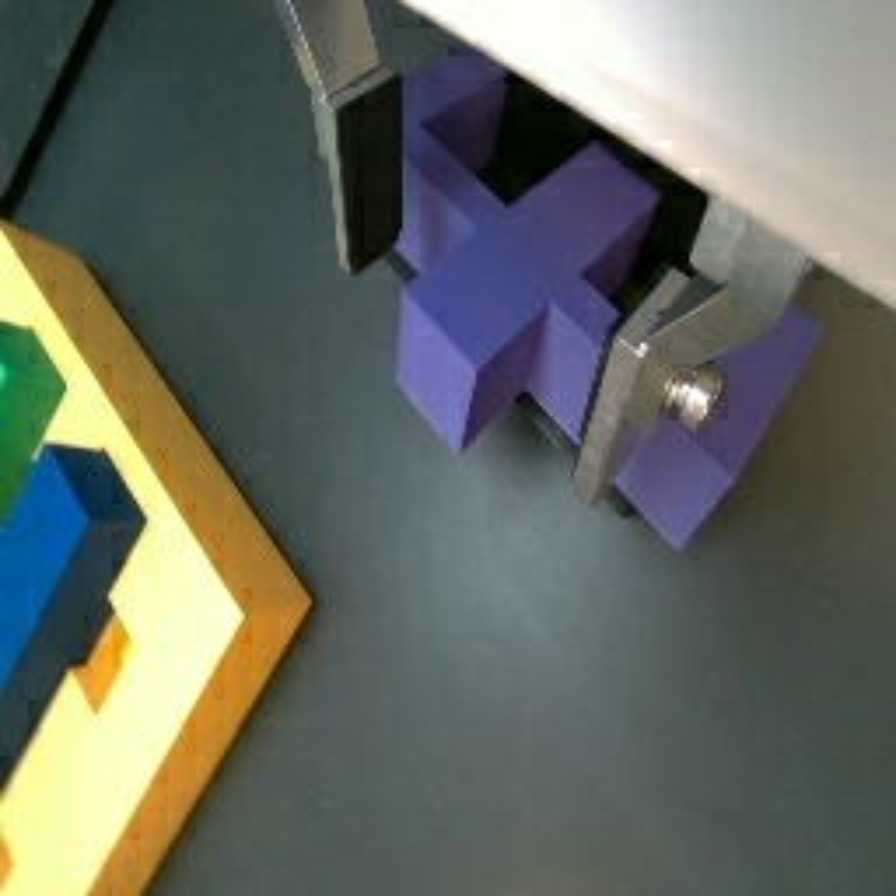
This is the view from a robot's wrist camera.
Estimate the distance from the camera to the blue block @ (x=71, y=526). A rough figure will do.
22 cm
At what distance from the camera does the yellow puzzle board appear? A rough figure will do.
22 cm
